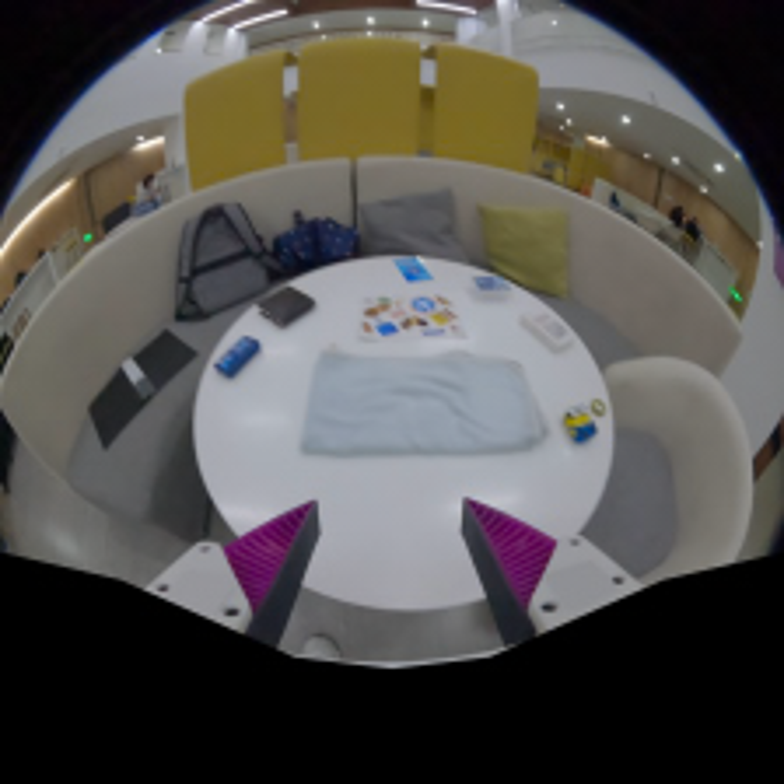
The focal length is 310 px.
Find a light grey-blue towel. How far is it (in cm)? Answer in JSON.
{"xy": [446, 404], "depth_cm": 47.8}
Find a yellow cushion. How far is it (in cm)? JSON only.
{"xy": [530, 246], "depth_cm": 110.8}
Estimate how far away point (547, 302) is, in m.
1.160
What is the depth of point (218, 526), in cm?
94.1
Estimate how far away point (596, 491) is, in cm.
39.1
